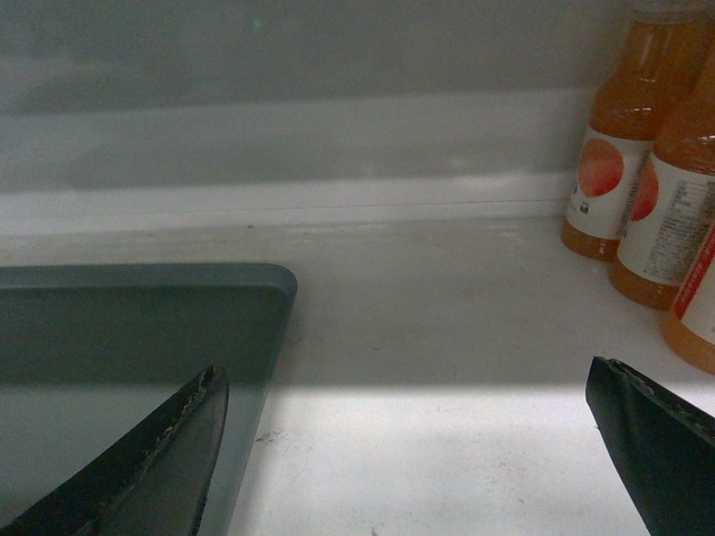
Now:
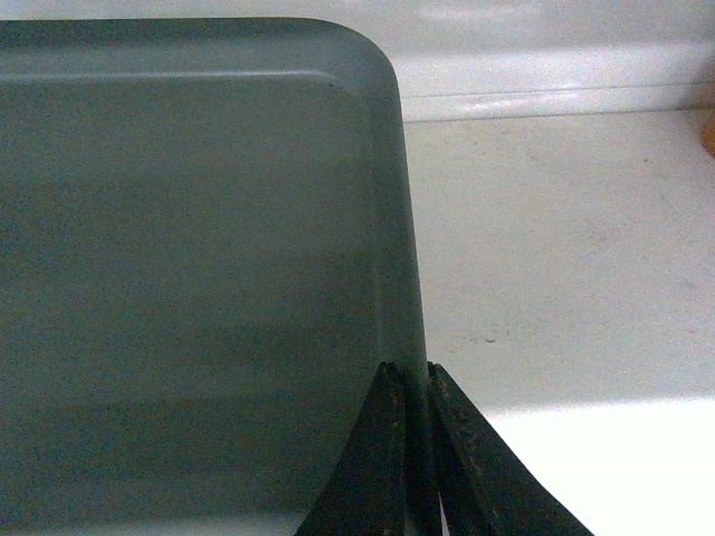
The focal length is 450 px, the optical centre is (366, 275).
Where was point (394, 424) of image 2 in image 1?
on the gripper
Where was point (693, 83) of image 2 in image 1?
[553, 198]
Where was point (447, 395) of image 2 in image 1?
on the gripper
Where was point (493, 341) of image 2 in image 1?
[373, 349]
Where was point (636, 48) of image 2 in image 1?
[504, 174]
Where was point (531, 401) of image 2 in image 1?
[388, 384]
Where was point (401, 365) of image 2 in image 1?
on the gripper
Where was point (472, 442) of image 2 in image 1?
on the gripper
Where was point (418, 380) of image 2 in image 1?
on the gripper
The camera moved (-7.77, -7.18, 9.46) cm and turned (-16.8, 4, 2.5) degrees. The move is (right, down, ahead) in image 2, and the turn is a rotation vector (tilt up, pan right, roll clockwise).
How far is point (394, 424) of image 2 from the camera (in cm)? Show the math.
Match in image 1: it moves with the camera, so can't triangulate
Depth ≈ 7.6 cm
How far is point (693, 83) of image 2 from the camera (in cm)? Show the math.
Match in image 1: (553, 198)
Lens distortion: small
Without the rotation = (553, 198) rotated by (16.8, -4, -2.5) degrees = (527, 46)
Disparity in x = 527 − 693 = -166 px
Pixels from centre = 527 − 366 = 161 px
Depth = (focal length × move right − pixels from centre × move ahead) / disparity = (450 × (-7.77) − 161 × 9.46) / (-166) = (-3496.5 − 1523.06) / (-166) = -5019.56 / (-166) = 30.2 cm
